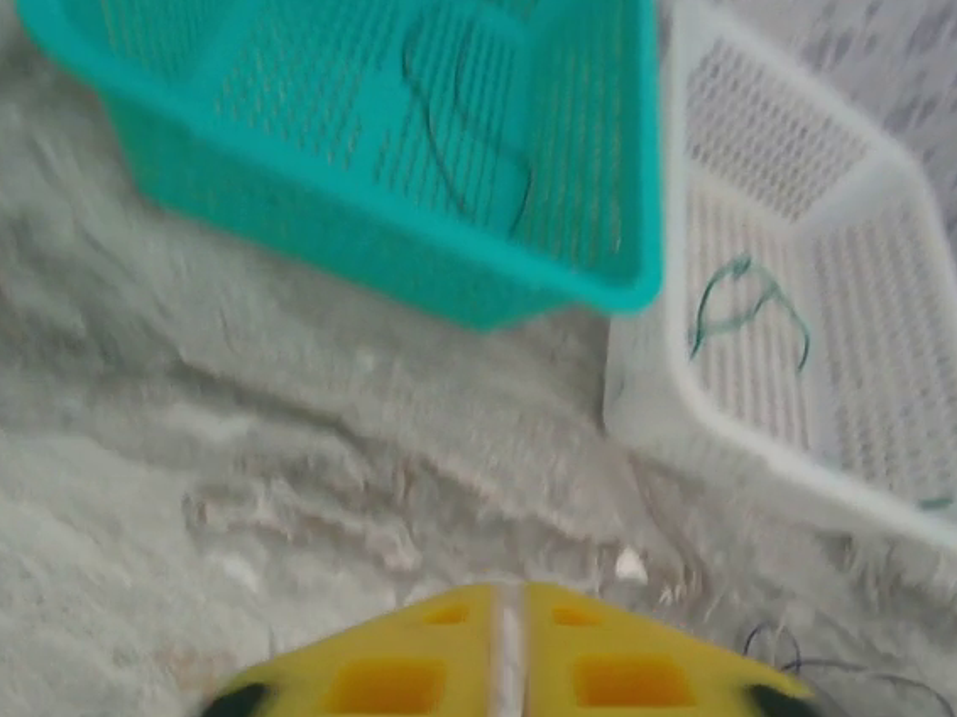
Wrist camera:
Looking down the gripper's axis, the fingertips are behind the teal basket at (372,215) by 6.8 inches.
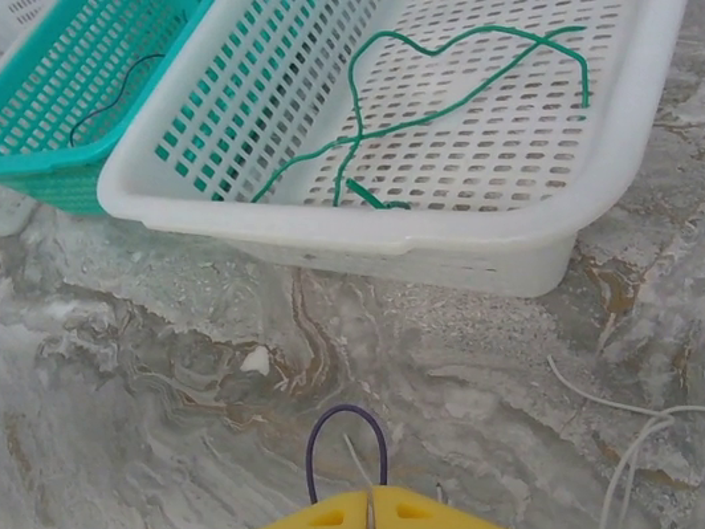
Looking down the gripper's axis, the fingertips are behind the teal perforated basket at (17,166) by 11.1 inches.
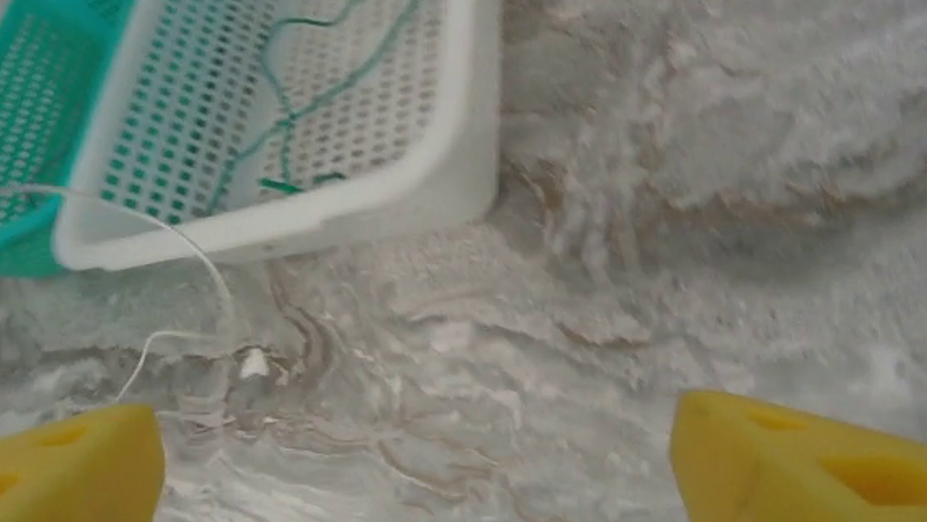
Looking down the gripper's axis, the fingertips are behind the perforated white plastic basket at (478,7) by 7.4 inches.
